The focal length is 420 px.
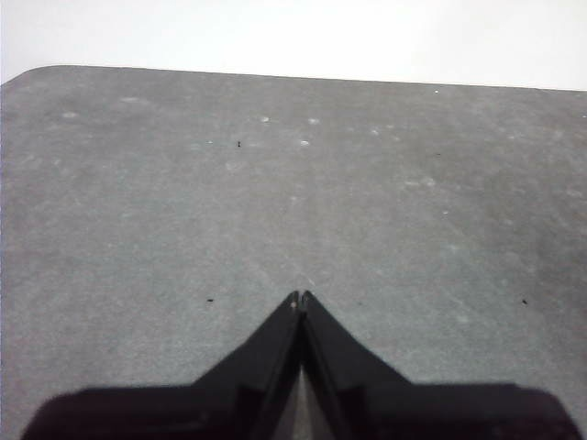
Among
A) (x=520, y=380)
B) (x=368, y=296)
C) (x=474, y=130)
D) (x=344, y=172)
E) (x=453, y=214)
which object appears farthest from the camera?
(x=474, y=130)

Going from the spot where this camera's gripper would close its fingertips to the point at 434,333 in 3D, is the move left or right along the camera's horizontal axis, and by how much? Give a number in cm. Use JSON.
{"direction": "right", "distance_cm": 8.5}

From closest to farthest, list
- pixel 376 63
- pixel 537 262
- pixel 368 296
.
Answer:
pixel 368 296 → pixel 537 262 → pixel 376 63

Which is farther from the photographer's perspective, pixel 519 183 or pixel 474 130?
pixel 474 130

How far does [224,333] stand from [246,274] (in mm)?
54

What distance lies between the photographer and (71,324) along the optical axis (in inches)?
9.97

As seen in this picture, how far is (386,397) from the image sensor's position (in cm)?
5.5

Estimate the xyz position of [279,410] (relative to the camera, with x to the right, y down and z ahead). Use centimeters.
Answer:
(-0.5, 4.2, 9.2)

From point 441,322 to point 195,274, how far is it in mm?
171

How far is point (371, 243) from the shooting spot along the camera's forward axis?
13.35 inches

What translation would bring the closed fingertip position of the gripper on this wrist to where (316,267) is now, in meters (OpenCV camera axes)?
(0.012, 0.008, 0.178)

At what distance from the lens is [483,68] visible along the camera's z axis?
71.4 centimetres

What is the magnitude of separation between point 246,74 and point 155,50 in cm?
14.7

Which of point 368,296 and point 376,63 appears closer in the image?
point 368,296

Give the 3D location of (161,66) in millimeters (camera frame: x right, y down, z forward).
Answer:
(-227, -253, 684)

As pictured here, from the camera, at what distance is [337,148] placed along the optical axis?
489 millimetres

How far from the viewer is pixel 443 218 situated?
14.82 inches

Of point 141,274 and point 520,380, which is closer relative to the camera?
point 520,380

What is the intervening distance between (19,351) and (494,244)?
0.346 m

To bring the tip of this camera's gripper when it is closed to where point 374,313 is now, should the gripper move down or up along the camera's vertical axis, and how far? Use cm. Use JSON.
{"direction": "down", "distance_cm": 3.5}

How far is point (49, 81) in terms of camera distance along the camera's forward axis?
61.2cm

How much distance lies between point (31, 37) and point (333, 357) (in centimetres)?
77.0

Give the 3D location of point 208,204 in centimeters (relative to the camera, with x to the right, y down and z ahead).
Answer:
(-8.2, -1.4, 37.0)

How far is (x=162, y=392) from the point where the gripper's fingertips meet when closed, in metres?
0.078

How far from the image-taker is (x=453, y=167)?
0.466m

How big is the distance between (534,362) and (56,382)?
0.272 metres

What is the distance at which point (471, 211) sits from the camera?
0.390 metres
